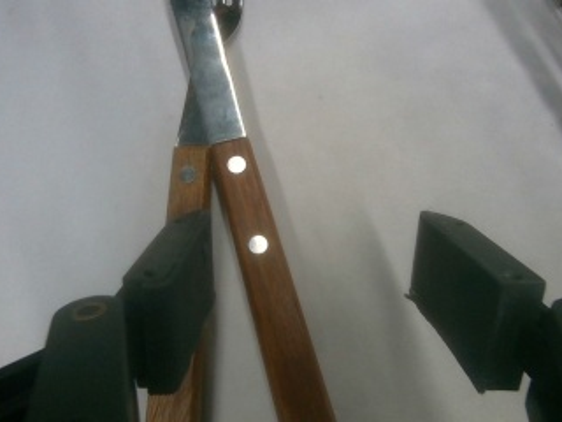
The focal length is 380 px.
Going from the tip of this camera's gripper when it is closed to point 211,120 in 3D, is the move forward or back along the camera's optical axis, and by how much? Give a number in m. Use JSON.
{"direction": "forward", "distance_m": 0.024}

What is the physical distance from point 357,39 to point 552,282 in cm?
10.8

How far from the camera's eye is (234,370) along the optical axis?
0.399ft

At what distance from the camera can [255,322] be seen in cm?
9.5

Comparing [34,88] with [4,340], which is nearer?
[4,340]

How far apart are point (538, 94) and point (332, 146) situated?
76mm

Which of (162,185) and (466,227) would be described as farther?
(162,185)

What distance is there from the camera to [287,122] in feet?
0.458

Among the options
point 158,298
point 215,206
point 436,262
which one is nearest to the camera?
point 158,298

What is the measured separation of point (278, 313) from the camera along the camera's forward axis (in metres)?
0.094

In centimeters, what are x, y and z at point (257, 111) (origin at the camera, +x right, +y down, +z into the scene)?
(-0.9, -3.7, 14.1)

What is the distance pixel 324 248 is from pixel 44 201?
0.336ft

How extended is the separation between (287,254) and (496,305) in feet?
0.234

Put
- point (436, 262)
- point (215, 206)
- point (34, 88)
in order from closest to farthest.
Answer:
point (436, 262) < point (215, 206) < point (34, 88)

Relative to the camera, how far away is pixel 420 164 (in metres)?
0.133

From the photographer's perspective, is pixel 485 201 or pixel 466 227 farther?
pixel 485 201

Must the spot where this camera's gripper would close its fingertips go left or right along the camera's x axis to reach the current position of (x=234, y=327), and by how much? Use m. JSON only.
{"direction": "left", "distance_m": 0.023}

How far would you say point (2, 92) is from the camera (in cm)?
15.0

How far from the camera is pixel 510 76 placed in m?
0.138

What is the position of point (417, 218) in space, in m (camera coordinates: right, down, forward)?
(0.046, 0.003, 0.129)

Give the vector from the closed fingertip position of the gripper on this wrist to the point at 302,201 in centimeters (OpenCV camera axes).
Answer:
(-0.1, -1.0, 2.0)

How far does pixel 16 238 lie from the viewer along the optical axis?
13.6 centimetres

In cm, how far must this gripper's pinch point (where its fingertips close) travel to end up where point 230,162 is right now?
3.1

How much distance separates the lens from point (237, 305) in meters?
0.126

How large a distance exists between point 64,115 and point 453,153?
145mm

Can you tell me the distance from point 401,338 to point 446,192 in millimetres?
51

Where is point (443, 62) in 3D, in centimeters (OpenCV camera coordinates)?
(6.0, -5.5, 14.1)
